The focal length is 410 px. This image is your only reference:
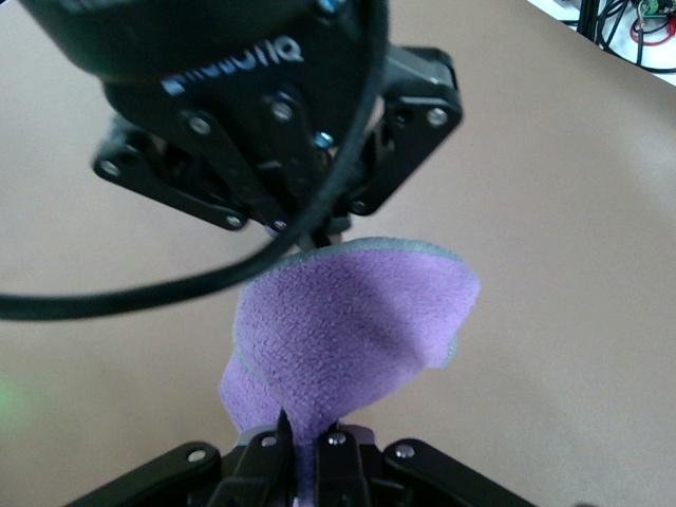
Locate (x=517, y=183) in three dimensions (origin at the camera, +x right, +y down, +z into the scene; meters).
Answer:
(0.205, -0.084, 0.474)

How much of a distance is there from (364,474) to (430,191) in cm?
43.0

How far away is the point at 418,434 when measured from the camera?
16.17 inches

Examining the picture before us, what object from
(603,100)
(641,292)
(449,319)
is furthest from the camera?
(603,100)

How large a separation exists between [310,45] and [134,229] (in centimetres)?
56.6

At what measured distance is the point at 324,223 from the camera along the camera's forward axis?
162mm

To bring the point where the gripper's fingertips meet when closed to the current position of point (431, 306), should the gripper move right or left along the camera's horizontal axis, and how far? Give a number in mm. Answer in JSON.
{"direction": "right", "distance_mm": 41}

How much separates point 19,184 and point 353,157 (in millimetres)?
773

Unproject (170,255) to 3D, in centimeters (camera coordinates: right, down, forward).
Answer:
(-23.0, 0.0, 55.2)

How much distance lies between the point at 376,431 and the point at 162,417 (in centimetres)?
25.4

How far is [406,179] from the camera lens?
5.67 inches

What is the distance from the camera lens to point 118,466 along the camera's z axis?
47.1cm

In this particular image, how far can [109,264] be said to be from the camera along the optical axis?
570 mm

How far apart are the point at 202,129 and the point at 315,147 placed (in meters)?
0.03

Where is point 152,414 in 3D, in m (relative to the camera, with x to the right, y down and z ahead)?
(-0.223, 0.190, 0.482)

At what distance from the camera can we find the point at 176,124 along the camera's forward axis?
4.43 inches

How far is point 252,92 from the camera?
104mm

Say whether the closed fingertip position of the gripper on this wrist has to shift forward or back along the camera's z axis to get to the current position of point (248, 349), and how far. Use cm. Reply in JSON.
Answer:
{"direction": "back", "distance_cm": 2.9}

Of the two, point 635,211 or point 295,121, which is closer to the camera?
point 295,121

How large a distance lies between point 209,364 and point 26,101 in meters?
0.64

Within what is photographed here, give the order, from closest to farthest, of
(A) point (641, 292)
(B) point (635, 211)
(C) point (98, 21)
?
(C) point (98, 21)
(A) point (641, 292)
(B) point (635, 211)

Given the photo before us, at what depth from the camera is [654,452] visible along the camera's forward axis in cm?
36.4

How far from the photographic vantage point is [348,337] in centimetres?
13.0

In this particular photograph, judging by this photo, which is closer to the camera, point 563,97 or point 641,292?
point 641,292

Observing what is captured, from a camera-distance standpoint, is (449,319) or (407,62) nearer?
(407,62)

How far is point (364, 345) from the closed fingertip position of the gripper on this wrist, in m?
0.05

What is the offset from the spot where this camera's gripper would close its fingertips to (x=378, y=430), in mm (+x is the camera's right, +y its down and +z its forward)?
(50, 121, 256)
